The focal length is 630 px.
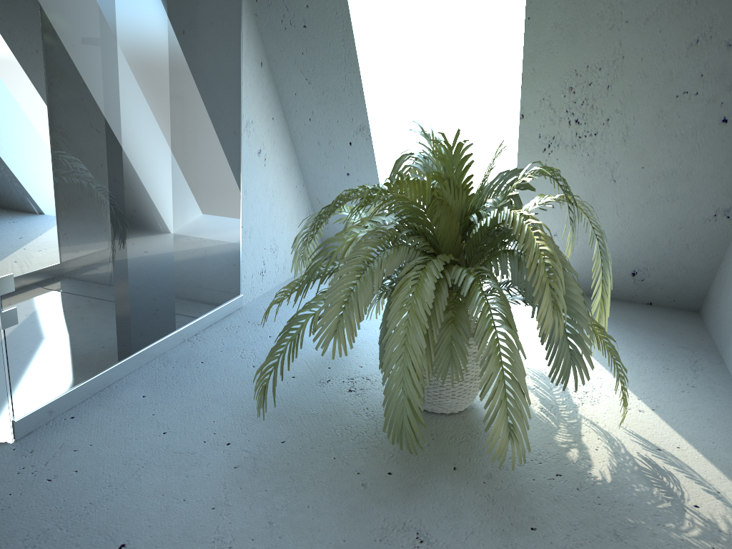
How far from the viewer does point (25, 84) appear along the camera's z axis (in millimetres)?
1593

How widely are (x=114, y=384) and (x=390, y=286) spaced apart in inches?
38.3

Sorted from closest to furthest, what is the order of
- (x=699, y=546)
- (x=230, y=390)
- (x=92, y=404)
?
1. (x=699, y=546)
2. (x=92, y=404)
3. (x=230, y=390)

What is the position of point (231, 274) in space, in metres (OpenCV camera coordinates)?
(-0.58, 0.00, 2.72)

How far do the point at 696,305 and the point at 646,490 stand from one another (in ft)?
5.79

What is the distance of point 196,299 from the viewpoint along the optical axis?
2.49 m

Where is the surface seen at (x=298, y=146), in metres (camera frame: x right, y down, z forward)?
(-0.33, -0.63, 3.12)

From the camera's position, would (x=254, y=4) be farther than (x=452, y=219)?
Yes

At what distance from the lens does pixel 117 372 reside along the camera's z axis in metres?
2.09

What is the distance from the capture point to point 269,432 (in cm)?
185

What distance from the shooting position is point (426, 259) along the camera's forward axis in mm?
1848

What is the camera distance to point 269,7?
2536 millimetres

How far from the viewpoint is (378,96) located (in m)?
2.92

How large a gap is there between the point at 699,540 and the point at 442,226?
1021mm

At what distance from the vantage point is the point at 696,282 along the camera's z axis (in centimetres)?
303

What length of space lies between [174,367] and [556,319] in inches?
53.1

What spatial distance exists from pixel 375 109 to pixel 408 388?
169 centimetres

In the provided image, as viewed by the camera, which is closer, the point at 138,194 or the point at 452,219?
the point at 452,219

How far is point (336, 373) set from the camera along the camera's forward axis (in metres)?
2.26

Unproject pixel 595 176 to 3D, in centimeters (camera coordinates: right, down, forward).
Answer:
(98, -42, 271)

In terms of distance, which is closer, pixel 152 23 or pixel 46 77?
pixel 46 77

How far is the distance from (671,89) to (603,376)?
108 cm

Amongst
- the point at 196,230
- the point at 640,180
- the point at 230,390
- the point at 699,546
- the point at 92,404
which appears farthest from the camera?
the point at 640,180
